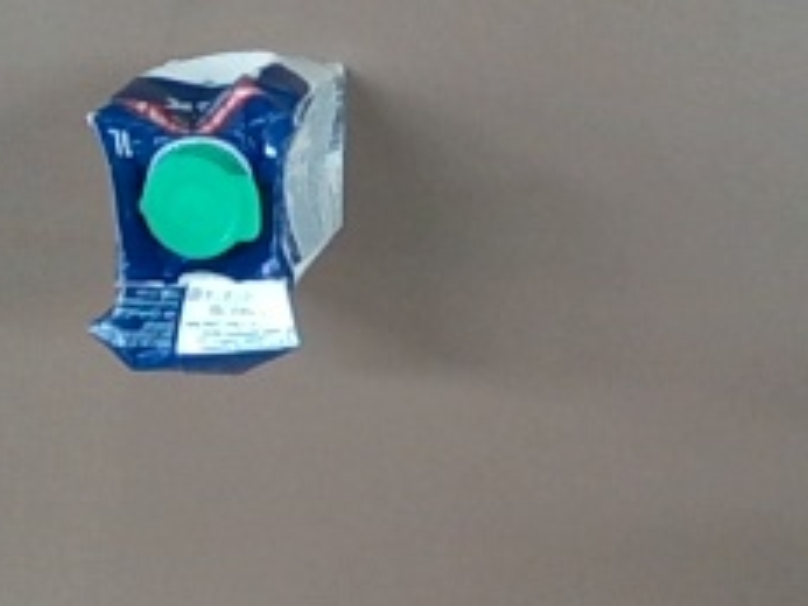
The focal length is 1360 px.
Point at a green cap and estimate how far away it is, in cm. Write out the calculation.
Pixel: (201, 194)
Edges: (172, 143), (225, 250)
Apparent span = sqrt((225 - 172)^2 + (250 - 143)^2) = 119 px
Real span ≈ 3.3 cm
Distance from the camera = focal length * real span / apparent span = 1360 * 3.3 / 119 = 37.7 cm
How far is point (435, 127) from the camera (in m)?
0.571
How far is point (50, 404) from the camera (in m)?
0.604
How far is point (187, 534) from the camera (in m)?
0.621
